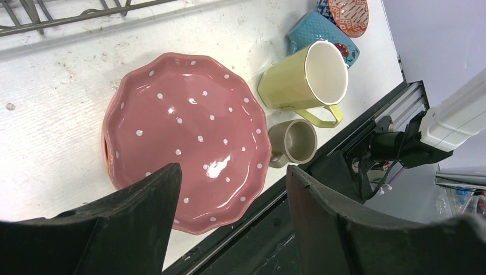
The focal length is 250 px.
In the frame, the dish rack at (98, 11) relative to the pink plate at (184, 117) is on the left.
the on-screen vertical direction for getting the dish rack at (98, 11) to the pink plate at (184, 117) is down
